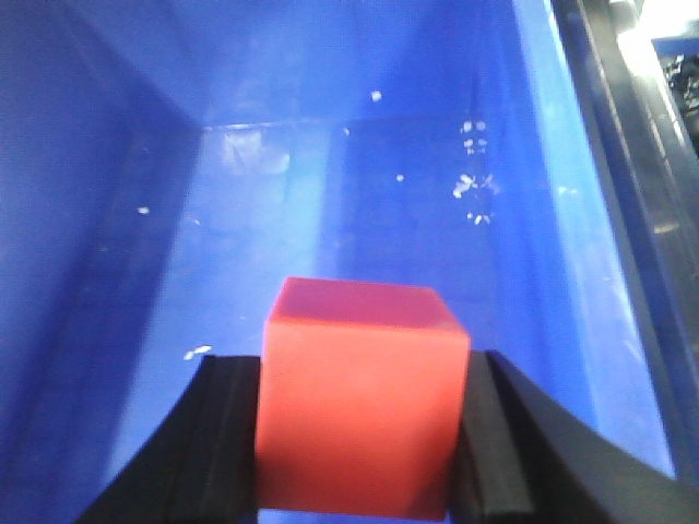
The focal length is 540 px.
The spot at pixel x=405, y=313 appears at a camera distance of 4 in.
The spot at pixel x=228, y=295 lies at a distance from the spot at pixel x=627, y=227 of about 12 in.
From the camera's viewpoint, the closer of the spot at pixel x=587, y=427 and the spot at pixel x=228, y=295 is the spot at pixel x=587, y=427.
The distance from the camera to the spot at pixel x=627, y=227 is 16 in.
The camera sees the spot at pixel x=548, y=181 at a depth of 9 in.
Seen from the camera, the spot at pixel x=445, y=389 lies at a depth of 4 in.
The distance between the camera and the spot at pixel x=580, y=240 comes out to 8 in.
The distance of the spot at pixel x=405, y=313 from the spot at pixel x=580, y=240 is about 5 in.
